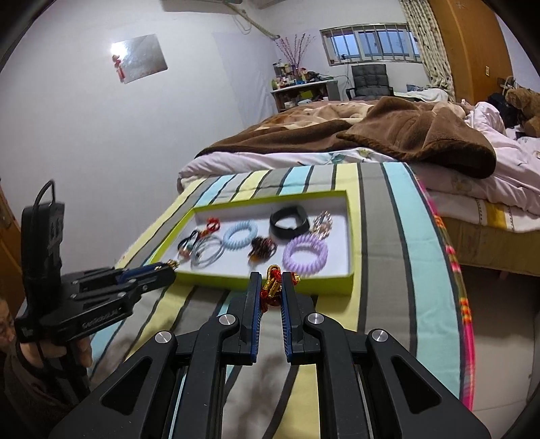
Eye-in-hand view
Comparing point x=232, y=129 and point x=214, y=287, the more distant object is point x=232, y=129.
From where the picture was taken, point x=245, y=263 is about 26.7 centimetres away.
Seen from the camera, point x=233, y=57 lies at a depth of 159.4 centimetres.
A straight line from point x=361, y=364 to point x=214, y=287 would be 21.6 centimetres long.
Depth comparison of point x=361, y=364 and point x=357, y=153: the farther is point x=357, y=153.
